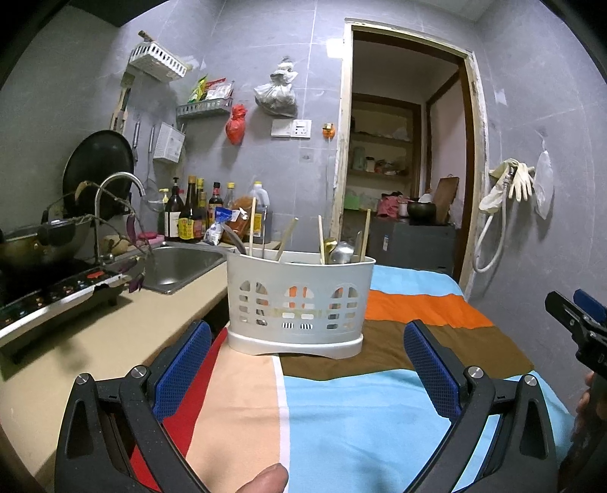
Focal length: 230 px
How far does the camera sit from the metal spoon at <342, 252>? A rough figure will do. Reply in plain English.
Roughly 319 millimetres from the viewpoint.
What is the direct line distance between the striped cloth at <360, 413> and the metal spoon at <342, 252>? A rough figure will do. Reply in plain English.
It comes to 208 millimetres.
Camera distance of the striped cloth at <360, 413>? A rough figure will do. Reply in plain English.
I'd estimate 179 millimetres.
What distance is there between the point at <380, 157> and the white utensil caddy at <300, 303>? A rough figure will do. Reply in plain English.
Around 2273 millimetres.
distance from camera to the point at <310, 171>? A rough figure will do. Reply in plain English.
I'd say 945 millimetres.
